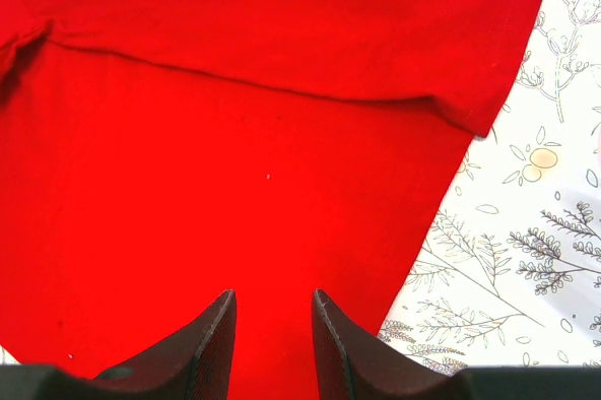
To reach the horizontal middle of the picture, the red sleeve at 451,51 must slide left.
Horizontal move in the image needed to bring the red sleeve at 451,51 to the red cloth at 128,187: left.
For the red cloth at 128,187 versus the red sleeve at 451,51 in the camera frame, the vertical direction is down.
